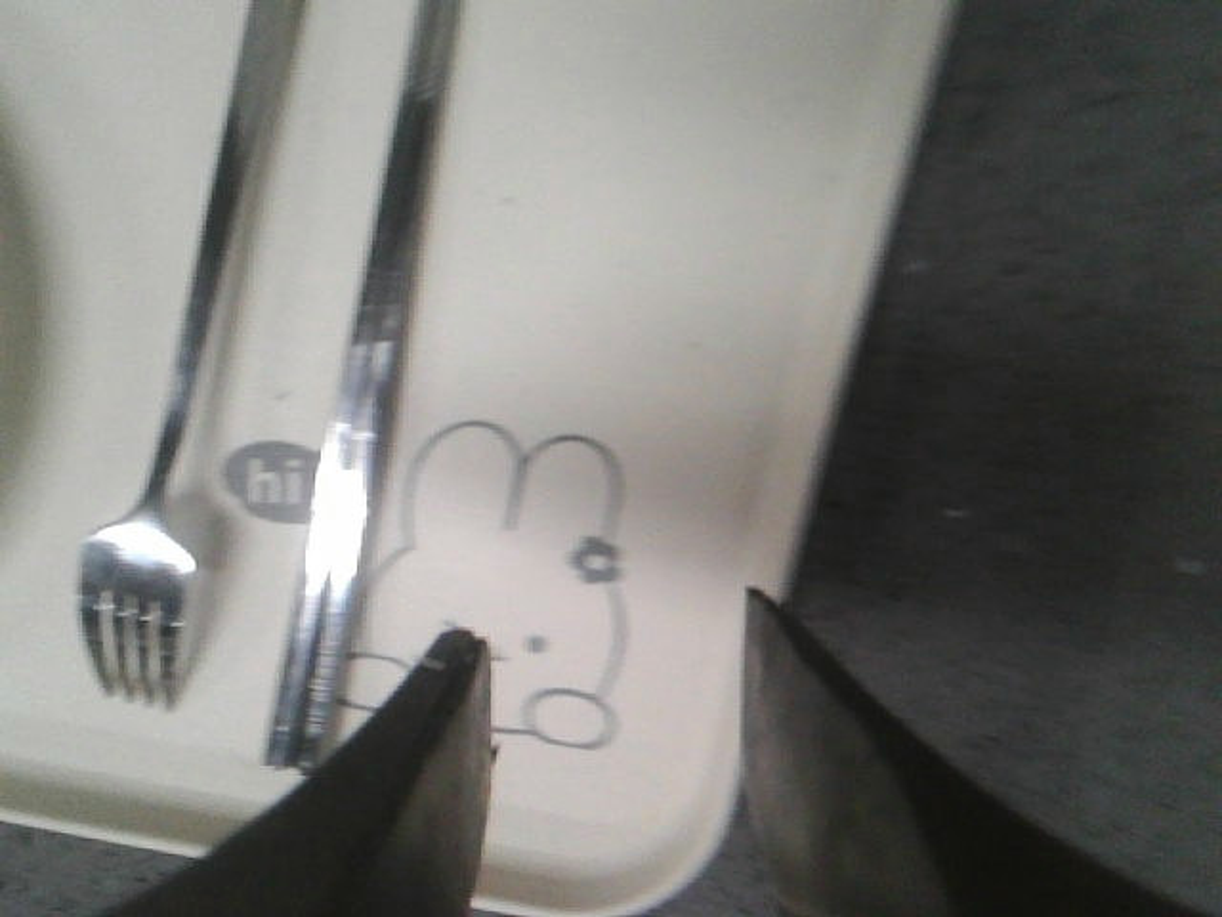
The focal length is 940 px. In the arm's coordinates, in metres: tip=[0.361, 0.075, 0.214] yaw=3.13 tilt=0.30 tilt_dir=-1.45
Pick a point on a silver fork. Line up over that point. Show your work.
Silver fork: at (138, 572)
Spot straight below the gripper: (642, 554)
Error right in the image ≈ -0.105 m
Error up in the image ≈ 0.001 m
Image right, in the arm's axes = (cos(yaw), sin(yaw)) = (cos(3.13), sin(3.13)) = (-1.000, 0.012)
Image up, in the arm's axes = (-sin(yaw), cos(yaw)) = (-0.012, -1.000)
Move = error right × image right + error up × image up = -0.105 × (-1.000, 0.012) + 0.001 × (-0.012, -1.000) = (0.105, -0.002) m
New position = tip + move = (0.361, 0.075) + (0.105, -0.002) = (0.466, 0.073) m
Distance to move = √(0.105² + (-0.002)²) = 0.105 m
Lined up to begin with (within 0.02 m)? 0.105 ≥ 0.02, so no
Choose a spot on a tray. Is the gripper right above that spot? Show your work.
Tray: at (669, 176)
Spot straight below the gripper: (642, 554)
Error right in the image ≈ 0.008 m
Error up in the image ≈ 0.080 m
Image right, in the arm's axes = (cos(yaw), sin(yaw)) = (cos(3.13), sin(3.13)) = (-1.000, 0.012)
Image up, in the arm's axes = (-sin(yaw), cos(yaw)) = (-0.012, -1.000)
Move = error right × image right + error up × image up = 0.008 × (-1.000, 0.012) + 0.080 × (-0.012, -1.000) = (-0.009, -0.080) m
New position = tip + move = (0.361, 0.075) + (-0.009, -0.080) = (0.352, -0.005) m
Distance to move = √((-0.009)² + (-0.080)²) = 0.081 m
Lined up (within 0.02 m)? 0.081 ≥ 0.02, so no
